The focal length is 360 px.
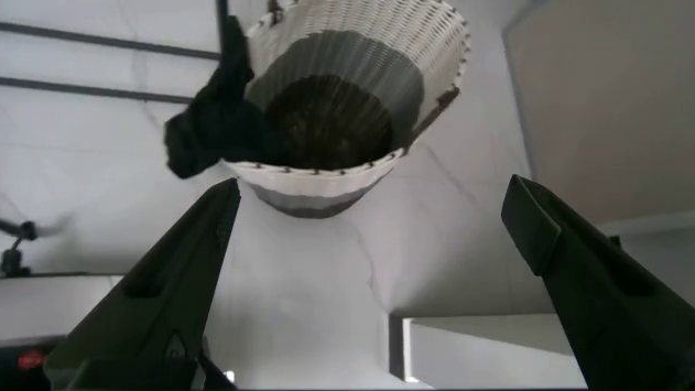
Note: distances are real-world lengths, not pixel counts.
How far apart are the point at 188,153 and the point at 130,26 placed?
701 millimetres

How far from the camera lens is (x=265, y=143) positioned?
531 millimetres

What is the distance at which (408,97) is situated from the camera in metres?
0.858

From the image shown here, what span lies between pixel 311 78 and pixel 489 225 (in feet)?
2.314

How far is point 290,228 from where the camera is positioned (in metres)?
0.947

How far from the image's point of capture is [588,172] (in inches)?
40.79

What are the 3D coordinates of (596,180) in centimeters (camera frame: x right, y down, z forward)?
(71.4, -4.4, 101.6)

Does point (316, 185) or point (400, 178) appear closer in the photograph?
point (316, 185)

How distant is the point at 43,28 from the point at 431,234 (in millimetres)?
1154

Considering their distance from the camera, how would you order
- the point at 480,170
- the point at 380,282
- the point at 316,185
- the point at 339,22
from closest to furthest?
1. the point at 316,185
2. the point at 339,22
3. the point at 380,282
4. the point at 480,170

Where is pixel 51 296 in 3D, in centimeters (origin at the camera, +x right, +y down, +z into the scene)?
(-46.8, 16.0, 55.1)

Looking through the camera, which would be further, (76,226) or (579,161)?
(579,161)

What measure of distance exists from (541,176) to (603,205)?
21.4 centimetres

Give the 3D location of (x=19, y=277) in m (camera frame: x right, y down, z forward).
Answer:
(-0.525, 0.130, 0.558)

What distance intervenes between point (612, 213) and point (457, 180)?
42.6 centimetres

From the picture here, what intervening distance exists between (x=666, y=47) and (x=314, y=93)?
87.9 centimetres

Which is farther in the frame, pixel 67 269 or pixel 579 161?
pixel 579 161

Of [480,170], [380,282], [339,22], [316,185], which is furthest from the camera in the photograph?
[480,170]

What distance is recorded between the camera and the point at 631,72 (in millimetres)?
938

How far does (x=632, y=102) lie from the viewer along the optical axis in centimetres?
93.3

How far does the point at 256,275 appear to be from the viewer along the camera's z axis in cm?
89.5

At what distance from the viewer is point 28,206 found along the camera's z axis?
0.782 meters

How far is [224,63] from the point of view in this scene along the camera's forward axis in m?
0.520
